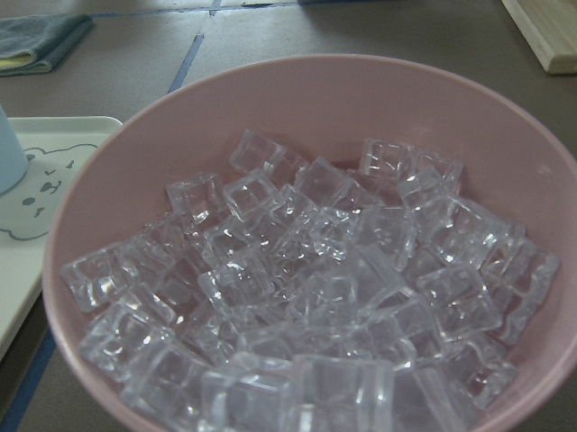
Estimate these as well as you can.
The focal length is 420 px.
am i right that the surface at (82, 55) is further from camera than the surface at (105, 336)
yes

